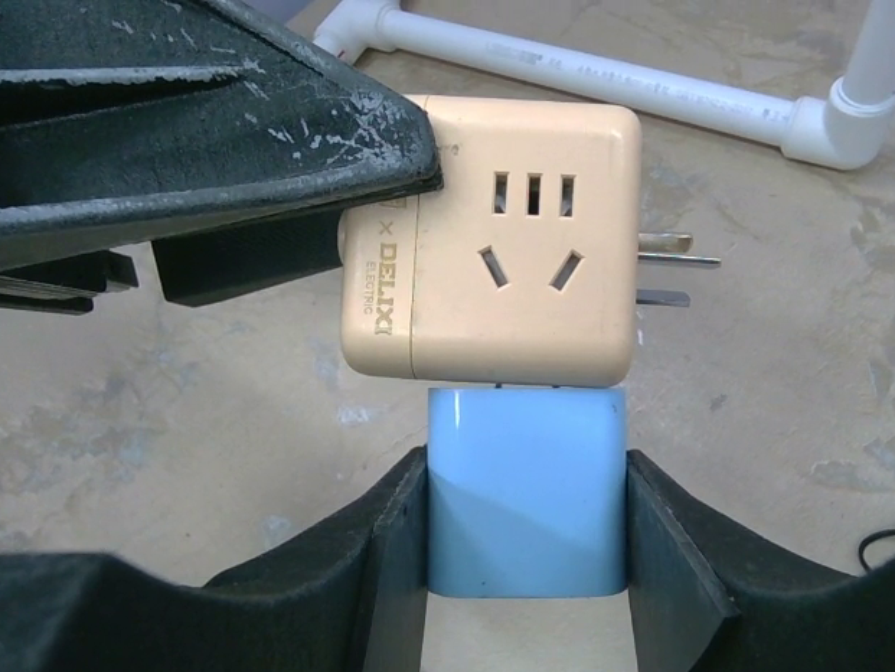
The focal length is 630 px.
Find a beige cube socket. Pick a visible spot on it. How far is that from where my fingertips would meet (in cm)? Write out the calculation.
Where the fingertips would meet: pixel (529, 465), depth ≈ 14.8 cm
Beige cube socket: pixel (489, 263), depth ≈ 11.8 cm
Forward = object depth − fingertip depth = 11.8 − 14.8 = -3.0 cm
Right of the fingertips ≈ -0.7 cm
Down from the fingertips ≈ -4.3 cm
Straight-line distance = √(forward² + right² + down²) = √((-3.0)² + (-0.7)² + (-4.3)²) = 5.3 cm
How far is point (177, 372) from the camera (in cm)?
37.4
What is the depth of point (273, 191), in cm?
10.5
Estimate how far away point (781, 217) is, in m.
0.350
